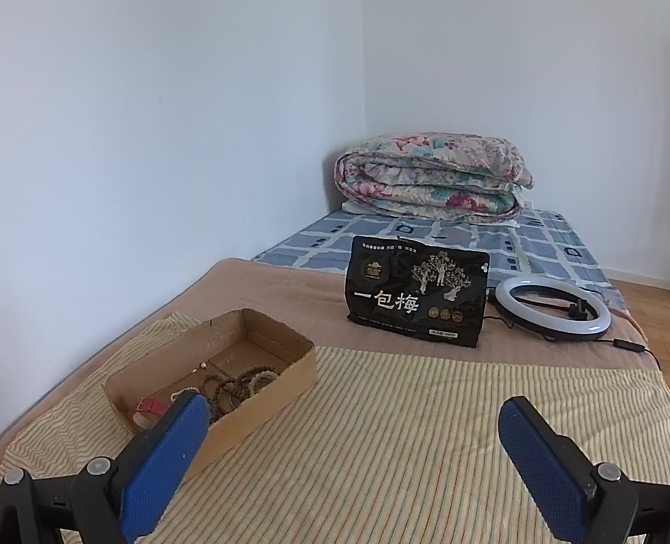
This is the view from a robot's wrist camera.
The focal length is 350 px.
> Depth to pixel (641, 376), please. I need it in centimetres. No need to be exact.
I'd say 38 centimetres.
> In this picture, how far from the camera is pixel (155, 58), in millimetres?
I'd say 560 millimetres.
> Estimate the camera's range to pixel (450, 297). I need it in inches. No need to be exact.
Depth: 21 inches.
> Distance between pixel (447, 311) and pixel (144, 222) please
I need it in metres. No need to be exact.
Just about 0.60 metres.
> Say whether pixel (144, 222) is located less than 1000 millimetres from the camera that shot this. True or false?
true
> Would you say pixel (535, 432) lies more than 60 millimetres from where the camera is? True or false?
true
